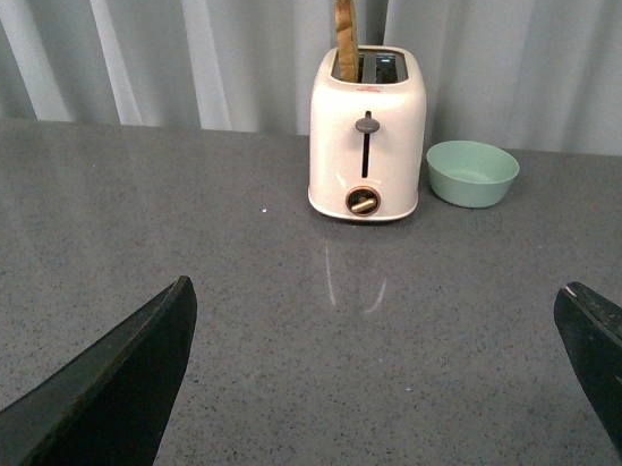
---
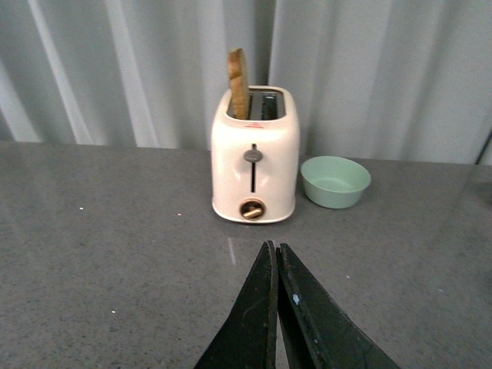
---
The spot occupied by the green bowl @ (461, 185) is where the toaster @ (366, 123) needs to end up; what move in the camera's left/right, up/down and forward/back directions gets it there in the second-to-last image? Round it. right: 5 in, then down: 2 in, then forward: 4 in
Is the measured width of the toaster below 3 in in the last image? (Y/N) N
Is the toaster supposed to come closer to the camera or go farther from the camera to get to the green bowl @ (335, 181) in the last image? farther
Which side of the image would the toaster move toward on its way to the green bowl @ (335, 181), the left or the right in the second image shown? right
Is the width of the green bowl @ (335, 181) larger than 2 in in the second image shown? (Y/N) Y
